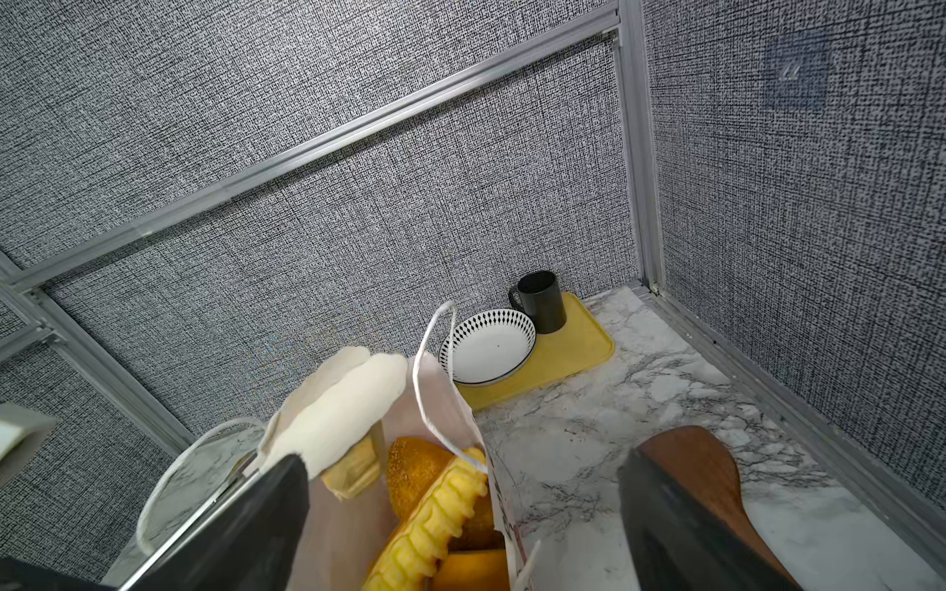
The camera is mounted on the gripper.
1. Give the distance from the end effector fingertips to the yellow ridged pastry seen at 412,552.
22.8 cm.
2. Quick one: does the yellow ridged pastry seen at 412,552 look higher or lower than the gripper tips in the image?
Lower.
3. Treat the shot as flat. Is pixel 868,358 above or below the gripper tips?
Above.
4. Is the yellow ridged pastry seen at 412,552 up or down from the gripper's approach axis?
Down.
